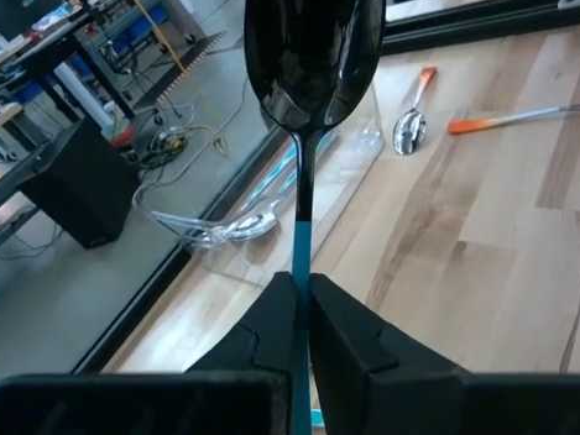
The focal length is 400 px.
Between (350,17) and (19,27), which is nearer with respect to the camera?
(350,17)

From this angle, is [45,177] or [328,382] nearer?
[328,382]

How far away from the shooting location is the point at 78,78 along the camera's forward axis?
3.428m

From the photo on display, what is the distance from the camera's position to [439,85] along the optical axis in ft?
1.619

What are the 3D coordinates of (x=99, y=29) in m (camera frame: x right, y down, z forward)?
(-1.582, -1.566, 3.214)

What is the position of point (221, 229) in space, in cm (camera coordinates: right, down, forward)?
(-7.5, 1.3, 43.7)

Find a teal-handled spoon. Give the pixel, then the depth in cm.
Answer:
(308, 69), 9.4 cm

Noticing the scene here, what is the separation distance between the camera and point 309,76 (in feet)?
0.311

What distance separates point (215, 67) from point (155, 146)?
1.241m

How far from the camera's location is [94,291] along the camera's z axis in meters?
2.092

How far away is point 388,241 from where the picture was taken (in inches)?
14.15

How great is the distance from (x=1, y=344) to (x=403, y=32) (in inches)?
99.63

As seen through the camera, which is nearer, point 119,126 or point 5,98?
point 5,98

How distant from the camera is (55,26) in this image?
3.024 meters

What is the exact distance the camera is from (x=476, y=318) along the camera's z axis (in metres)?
0.281

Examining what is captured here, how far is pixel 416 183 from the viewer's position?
0.396 metres

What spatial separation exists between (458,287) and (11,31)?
123.93 inches

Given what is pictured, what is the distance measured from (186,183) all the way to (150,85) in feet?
6.662
